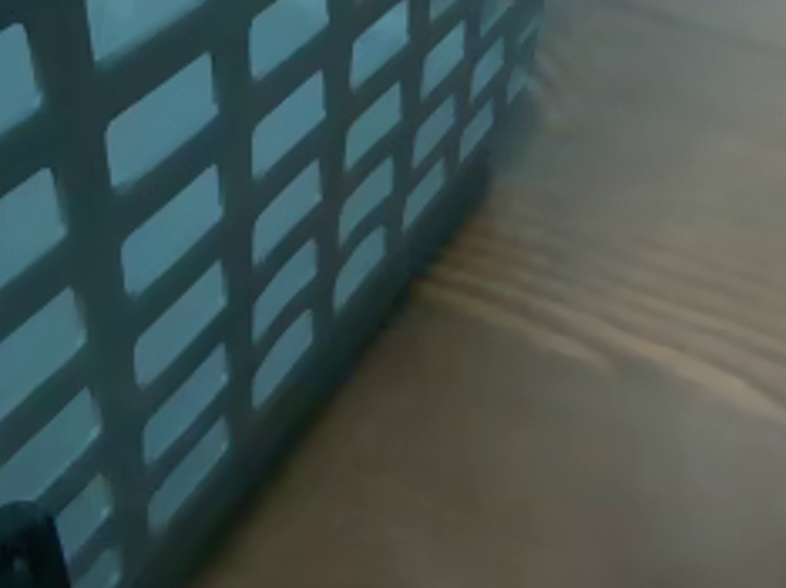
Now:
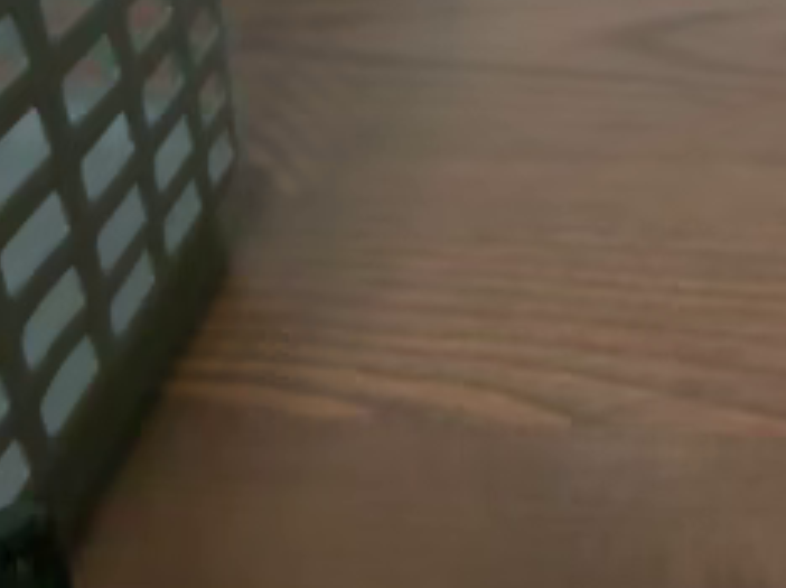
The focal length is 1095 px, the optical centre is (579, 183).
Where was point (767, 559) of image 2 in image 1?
out of view
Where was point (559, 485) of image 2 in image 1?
out of view
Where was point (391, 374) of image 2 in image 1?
[633, 331]
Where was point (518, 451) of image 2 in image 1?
[750, 442]
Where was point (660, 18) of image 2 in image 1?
out of view
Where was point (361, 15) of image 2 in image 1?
out of view
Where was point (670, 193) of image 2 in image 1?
out of view
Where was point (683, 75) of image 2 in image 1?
out of view
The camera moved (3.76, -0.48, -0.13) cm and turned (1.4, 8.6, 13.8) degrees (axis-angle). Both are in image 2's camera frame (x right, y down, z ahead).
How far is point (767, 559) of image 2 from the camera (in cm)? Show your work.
In image 1: out of view, so can't triangulate
Depth by eye: about 28.9 cm
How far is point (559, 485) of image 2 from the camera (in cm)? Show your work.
In image 1: out of view, so can't triangulate
Depth by eye: about 31.2 cm
